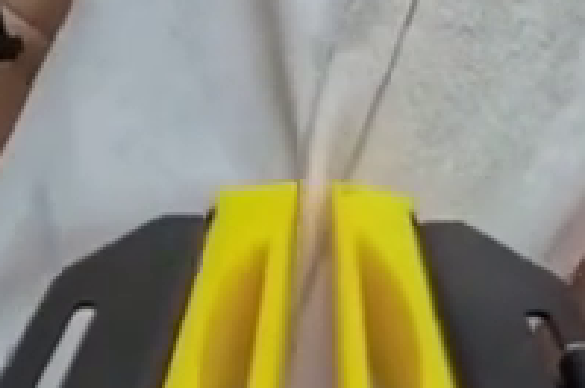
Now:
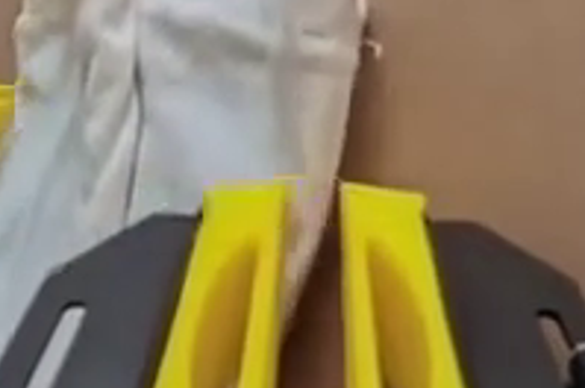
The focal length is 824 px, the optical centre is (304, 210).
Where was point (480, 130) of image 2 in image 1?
out of view
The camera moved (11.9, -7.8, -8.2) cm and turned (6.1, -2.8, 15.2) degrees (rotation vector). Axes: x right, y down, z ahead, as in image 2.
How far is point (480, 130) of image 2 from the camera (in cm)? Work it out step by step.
Match in image 1: out of view, so can't triangulate
Depth by eye ~ 25.9 cm
